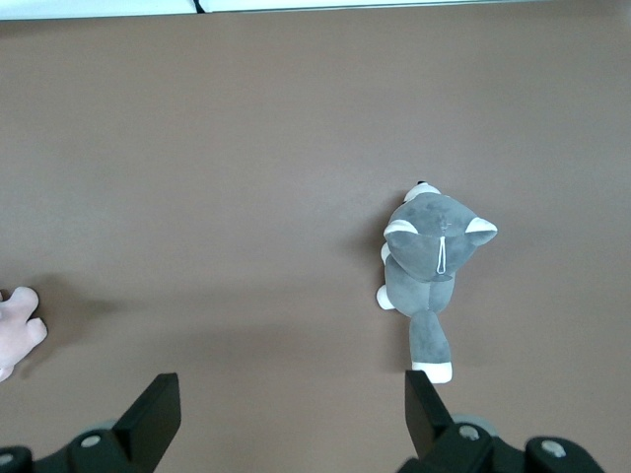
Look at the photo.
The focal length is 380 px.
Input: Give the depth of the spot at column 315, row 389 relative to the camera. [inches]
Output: About 24.6 inches.
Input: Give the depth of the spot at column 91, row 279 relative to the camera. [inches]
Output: About 24.3 inches.
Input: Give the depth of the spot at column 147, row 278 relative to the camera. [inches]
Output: About 24.3 inches.
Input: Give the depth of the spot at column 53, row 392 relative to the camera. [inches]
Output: About 24.4 inches.
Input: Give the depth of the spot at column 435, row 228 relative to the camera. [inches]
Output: About 18.3 inches.
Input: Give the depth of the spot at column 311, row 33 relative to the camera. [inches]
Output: About 24.1 inches.
